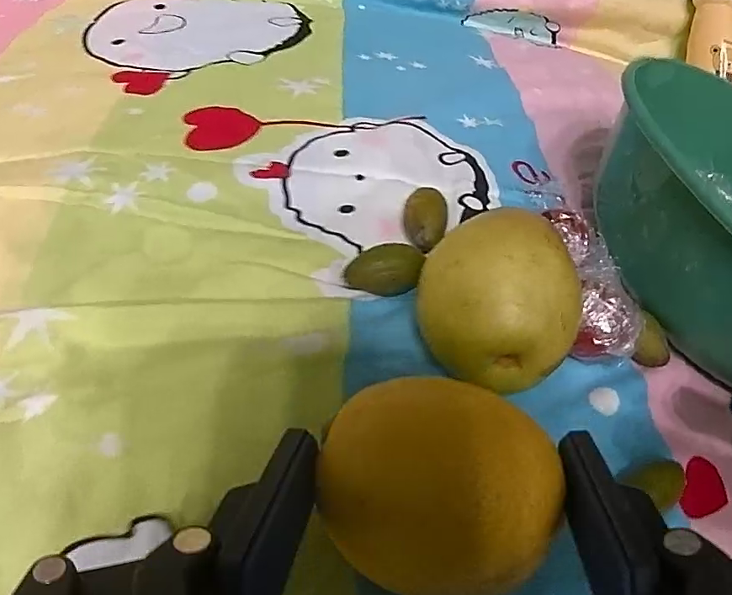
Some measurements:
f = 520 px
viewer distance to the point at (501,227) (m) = 0.156
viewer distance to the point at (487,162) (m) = 0.263
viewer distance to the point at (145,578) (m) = 0.067
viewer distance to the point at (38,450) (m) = 0.129
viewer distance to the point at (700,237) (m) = 0.158
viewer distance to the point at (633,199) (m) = 0.192
